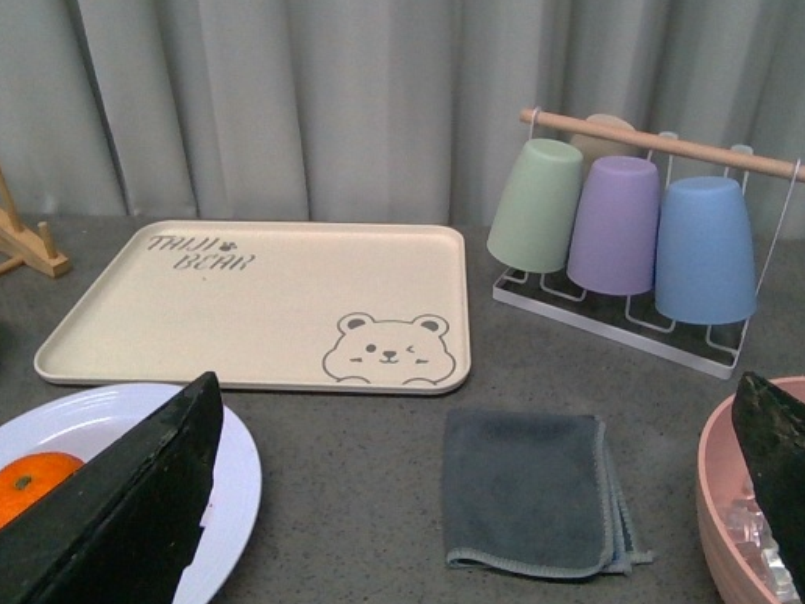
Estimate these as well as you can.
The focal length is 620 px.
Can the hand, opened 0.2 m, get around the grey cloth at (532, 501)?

yes

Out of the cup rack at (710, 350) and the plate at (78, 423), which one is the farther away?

The cup rack is more distant.

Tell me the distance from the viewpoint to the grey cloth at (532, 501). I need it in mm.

Estimated at 419 mm.

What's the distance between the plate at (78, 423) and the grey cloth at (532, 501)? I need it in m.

~0.330 m

